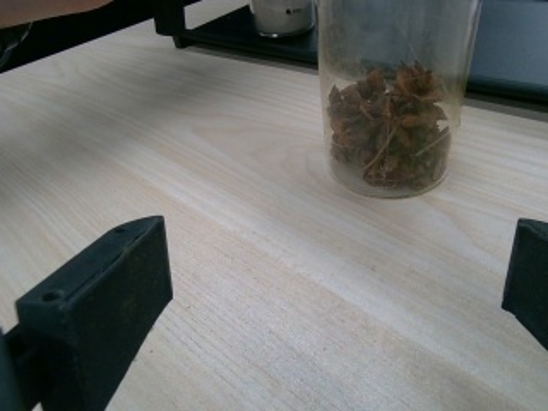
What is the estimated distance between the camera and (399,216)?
0.552 feet

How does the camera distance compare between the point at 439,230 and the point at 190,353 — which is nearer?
the point at 190,353

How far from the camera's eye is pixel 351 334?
0.429ft

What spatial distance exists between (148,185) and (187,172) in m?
0.023

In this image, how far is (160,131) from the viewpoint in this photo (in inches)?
10.29

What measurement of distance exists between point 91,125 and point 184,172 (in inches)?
4.31

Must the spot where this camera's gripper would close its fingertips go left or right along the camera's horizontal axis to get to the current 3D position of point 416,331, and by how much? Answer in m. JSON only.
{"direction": "right", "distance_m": 0.033}

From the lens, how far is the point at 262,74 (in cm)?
30.7

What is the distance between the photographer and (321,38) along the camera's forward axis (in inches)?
6.10

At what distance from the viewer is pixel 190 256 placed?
0.560ft

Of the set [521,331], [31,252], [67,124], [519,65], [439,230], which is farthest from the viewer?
[67,124]

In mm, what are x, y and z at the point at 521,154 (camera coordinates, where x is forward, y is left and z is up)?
(187, -131, 27)

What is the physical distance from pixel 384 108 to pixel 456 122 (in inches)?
1.57

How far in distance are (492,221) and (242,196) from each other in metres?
0.120

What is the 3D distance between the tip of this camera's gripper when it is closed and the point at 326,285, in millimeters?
43

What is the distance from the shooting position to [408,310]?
0.134m

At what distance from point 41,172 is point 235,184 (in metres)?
0.131

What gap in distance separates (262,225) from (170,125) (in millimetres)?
127

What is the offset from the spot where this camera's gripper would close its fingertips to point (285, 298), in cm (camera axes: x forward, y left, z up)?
(3.5, 1.2, -2.8)

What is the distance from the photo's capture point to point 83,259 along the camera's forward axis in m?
0.073

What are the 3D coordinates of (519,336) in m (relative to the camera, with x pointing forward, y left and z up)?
(0.120, -0.084, -0.045)

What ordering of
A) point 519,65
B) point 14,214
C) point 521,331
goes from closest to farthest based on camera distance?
point 521,331
point 14,214
point 519,65

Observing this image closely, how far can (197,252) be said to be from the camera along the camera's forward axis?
0.564 feet

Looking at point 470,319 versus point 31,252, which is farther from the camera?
point 31,252

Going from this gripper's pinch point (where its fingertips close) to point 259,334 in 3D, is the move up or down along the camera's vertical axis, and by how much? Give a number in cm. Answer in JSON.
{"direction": "down", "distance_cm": 3.9}

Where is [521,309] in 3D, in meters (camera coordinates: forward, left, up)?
(0.087, -0.061, -0.026)
